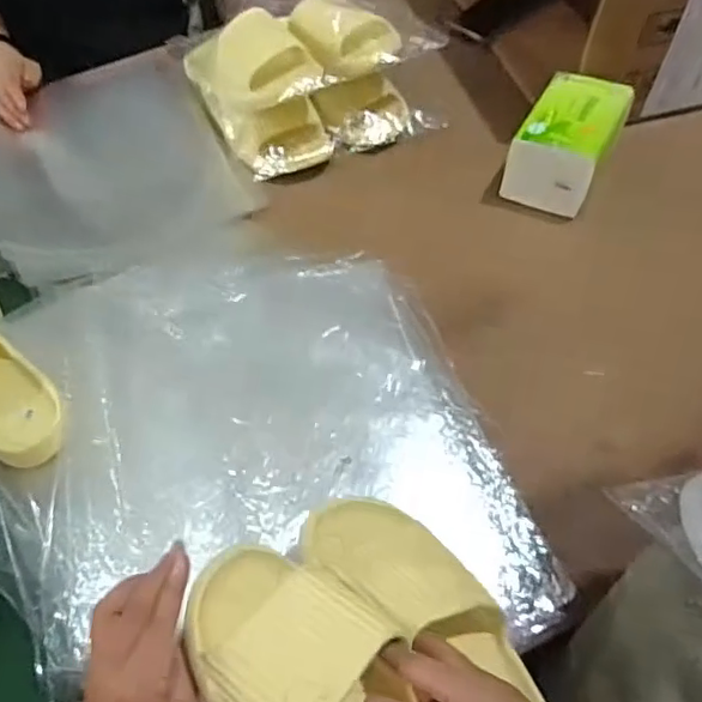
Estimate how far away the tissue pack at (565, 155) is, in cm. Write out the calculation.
Edges: (599, 78), (531, 209)
True size ≈ 16.5 cm
Size in pixels = √((599 - 531)² + (209 - 78)²) = 148 px
Focal length ≈ 670 px
Distance = focal length · true size / size in pixels = 670 · 16.5 / 148 = 74.7 cm
